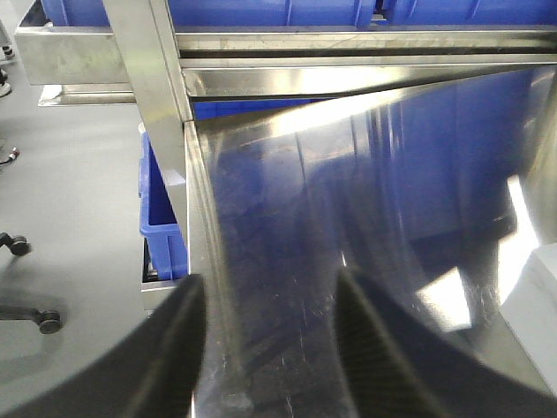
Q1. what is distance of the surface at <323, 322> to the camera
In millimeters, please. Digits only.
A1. 352

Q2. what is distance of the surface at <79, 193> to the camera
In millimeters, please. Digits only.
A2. 1571

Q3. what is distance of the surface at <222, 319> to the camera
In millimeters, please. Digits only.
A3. 357

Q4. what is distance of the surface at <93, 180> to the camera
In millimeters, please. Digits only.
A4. 1618

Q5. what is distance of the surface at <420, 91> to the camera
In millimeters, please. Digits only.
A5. 587

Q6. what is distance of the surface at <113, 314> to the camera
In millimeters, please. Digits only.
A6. 1232

